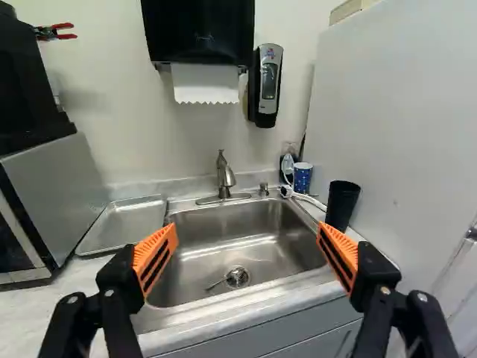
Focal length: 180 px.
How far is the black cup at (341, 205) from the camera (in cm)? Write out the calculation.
Physical span ≈ 8.2 cm
Edge pixels: (328, 201), (353, 209)
Apparent span = √((353 − 328)² + (209 − 201)²) = 26 px
Depth = focal length × physical span / apparent span = 180 × 8.2 / 26 = 56.8 cm
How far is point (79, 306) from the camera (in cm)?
9.6
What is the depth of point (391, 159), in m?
0.485
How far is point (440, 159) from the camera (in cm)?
38.2
